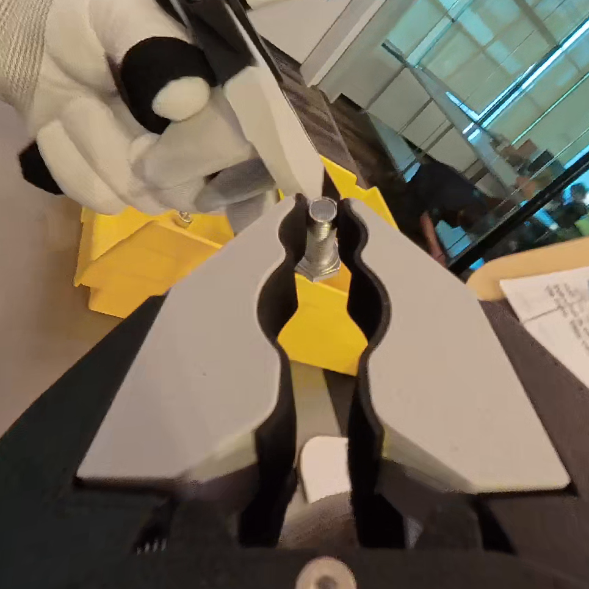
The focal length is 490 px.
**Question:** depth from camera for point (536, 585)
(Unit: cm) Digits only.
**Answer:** 5.2

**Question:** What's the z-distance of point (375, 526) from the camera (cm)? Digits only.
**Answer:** 28.5

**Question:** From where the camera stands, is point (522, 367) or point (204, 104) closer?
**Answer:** point (522, 367)

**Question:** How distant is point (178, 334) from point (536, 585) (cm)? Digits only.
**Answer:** 6.3

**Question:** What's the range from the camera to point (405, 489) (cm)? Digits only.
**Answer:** 7.2

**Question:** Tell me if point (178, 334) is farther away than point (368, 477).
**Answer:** No.

